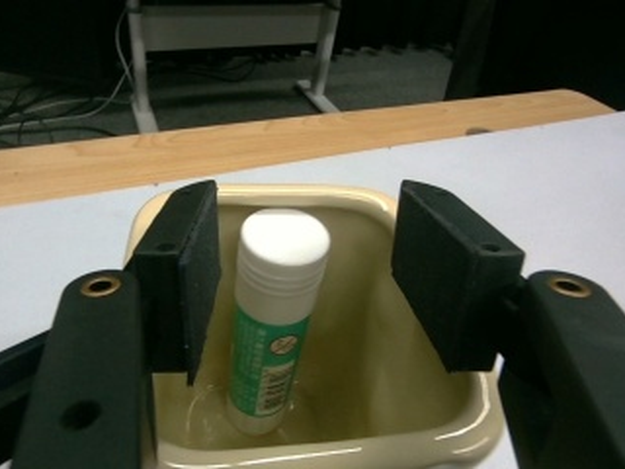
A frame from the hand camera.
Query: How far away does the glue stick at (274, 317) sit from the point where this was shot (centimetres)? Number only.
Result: 12.6
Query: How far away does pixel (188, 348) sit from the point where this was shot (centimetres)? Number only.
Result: 7.9
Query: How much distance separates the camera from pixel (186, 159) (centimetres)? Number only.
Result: 34.1
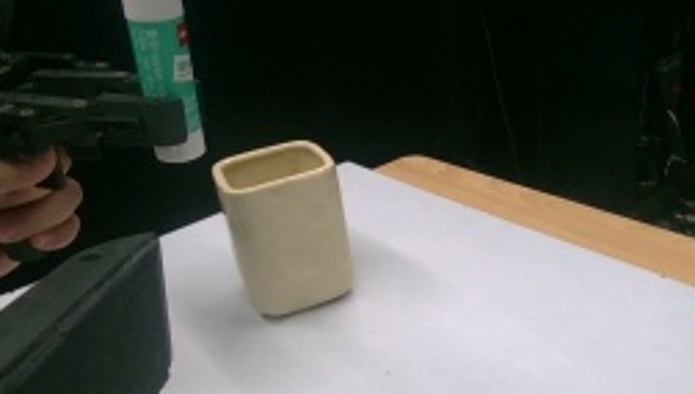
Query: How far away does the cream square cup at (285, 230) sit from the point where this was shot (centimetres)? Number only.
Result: 41.9
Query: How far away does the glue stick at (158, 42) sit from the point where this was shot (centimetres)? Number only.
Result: 28.1
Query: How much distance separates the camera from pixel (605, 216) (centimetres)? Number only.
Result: 55.8
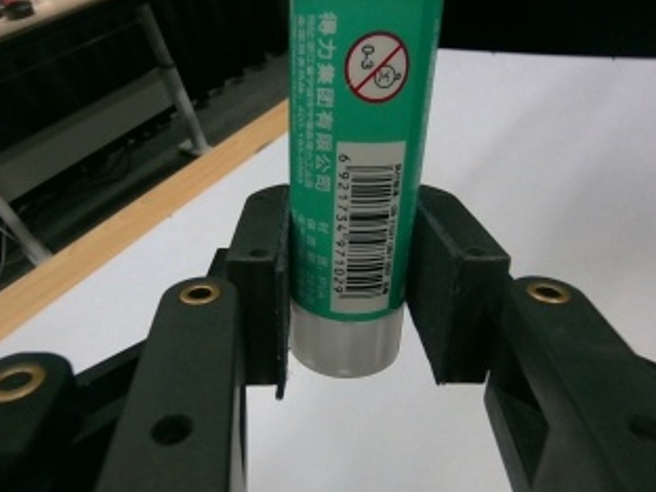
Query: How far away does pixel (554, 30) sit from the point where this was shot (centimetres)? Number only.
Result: 79.6
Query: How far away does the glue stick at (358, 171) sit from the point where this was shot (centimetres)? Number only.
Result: 8.3
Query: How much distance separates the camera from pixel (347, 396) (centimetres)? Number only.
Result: 24.5
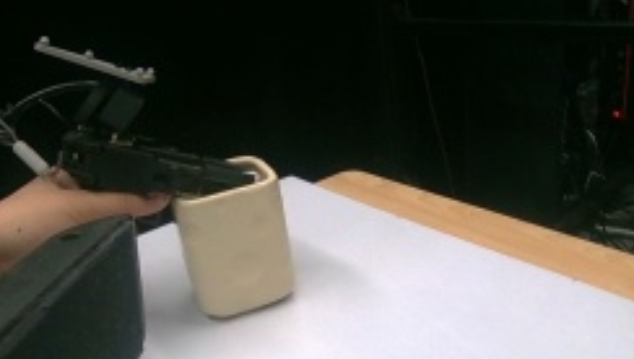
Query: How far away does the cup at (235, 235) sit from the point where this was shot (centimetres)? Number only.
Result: 43.2
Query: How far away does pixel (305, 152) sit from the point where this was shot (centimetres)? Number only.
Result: 150.1
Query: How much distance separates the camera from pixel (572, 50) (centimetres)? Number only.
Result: 180.5
